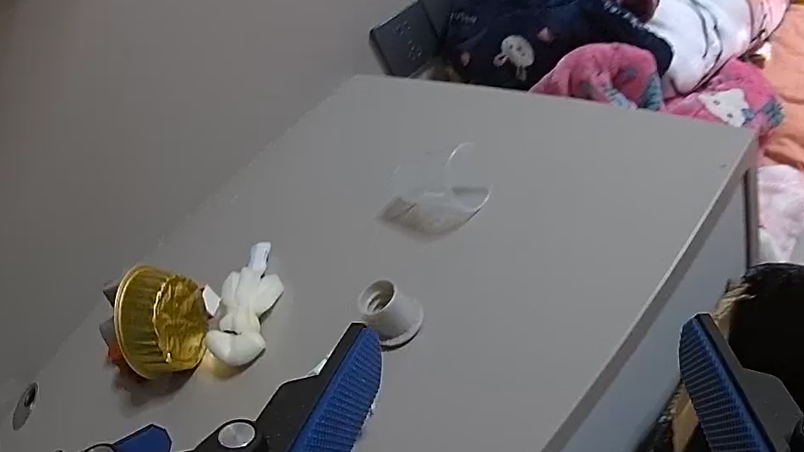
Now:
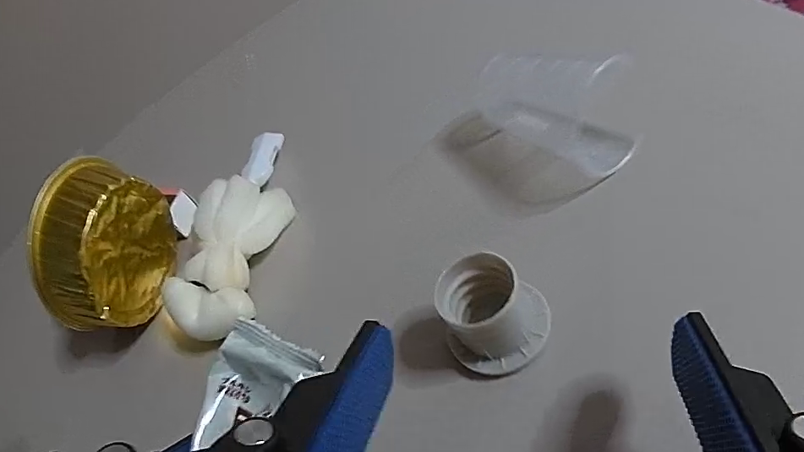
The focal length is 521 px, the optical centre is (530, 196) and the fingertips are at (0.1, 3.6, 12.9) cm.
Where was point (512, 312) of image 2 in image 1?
[396, 304]
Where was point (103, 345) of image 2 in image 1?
[159, 391]
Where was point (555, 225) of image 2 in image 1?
[437, 254]
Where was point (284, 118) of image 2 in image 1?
[273, 226]
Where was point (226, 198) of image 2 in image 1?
[240, 282]
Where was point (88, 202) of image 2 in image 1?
[153, 288]
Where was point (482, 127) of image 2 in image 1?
[403, 204]
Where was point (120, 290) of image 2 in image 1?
[176, 345]
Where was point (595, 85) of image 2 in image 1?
[453, 162]
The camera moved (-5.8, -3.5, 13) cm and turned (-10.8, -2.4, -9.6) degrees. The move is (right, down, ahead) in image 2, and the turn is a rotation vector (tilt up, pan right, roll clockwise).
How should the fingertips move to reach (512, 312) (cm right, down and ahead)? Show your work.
Match in image 1: (396, 304)
Lens distortion: small
Corrected for the turn = (396, 304) rotated by (10.8, 2.4, 9.6) degrees = (413, 183)
Parallax in y = 183 - 312 = -129 px
Pixels from centre = 183 - 196 = -13 px
Depth = (focal length · move down - pixels from centre · move ahead) / parallax = (521 · (-3.5) - (-13) · 13) / (-129) = (-1823.5 - (-169)) / (-129) = -1654.5 / (-129) = 12.8 cm
Right of the camera = (x - centre x) · depth / focal length = (512 - 530) · 12.8 / 521 = -0.4 cm
Down from the camera = (y - centre y) · depth / focal length = (312 - 196) · 12.8 / 521 = 2.8 cm
From the fingertips = (right, down, depth) - fingertips = (-0.4, 2.8, 12.8) - (0.1, 3.6, 12.9) = (-0.5, -0.8, -0.1) cm
Between the fingers? yes
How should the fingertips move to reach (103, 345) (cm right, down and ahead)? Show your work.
Match in image 1: (159, 391)
Lens distortion: noticeable, but triangulation still works here
Corrected for the turn = (159, 391) rotated by (10.8, 2.4, 9.6) degrees = (187, 225)
Parallax in y = 225 - 345 = -120 px
Pixels from centre = 225 - 196 = 29 px
Depth = (focal length · move down - pixels from centre · move ahead) / parallax = (521 · (-3.5) - 29 · 13) / (-120) = (-1823.5 - 377) / (-120) = -2200.5 / (-120) = 18.3 cm
Right of the camera ≈ -21.0 cm
Down from the camera ≈ 7.3 cm
From the fingertips = (right, down, depth) - fingertips = (-21.0, 7.3, 18.3) - (0.1, 3.6, 12.9) = (-21.1, 3.7, 5.4) cm
Between the fingers? no
